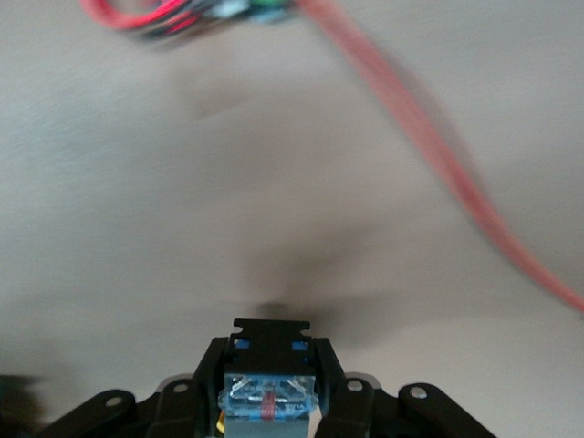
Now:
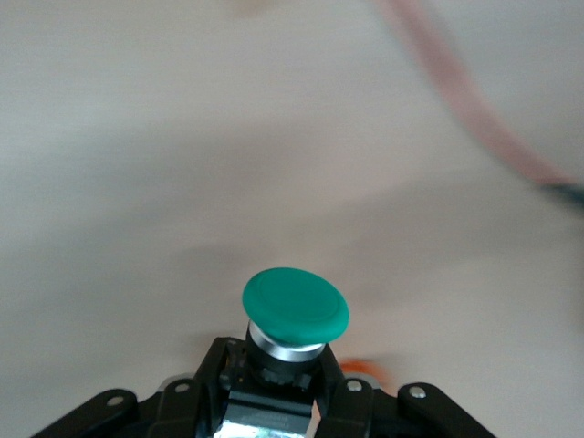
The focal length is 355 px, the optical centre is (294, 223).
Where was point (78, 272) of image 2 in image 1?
[42, 376]
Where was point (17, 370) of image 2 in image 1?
out of view
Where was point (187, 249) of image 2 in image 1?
[163, 361]
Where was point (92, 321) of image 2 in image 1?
hidden
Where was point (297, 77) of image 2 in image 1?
[293, 185]
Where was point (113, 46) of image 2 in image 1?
[63, 145]
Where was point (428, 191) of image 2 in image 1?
[457, 316]
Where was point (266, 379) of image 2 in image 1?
moved
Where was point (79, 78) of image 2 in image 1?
[26, 179]
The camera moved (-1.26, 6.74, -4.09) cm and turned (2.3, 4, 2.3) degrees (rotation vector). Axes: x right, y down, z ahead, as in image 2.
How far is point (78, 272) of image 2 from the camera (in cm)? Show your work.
Match in image 1: (42, 376)
Lens distortion: small
Without the rotation = (42, 376) rotated by (-2.3, -4, -2.3) degrees = (4, 414)
Disparity in y = 414 - 272 = 142 px
Pixels from centre = 414 - 223 = 191 px
Depth = (focal length · move down - pixels from centre · move ahead) / disparity = (355 · 6.74 - 191 · (-4.09)) / 142 = (2392.7 - (-781.19)) / 142 = 3173.89 / 142 = 22.4 cm
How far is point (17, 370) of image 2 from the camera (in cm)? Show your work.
Match in image 1: out of view, so can't triangulate
Depth by eye ≈ 24.7 cm
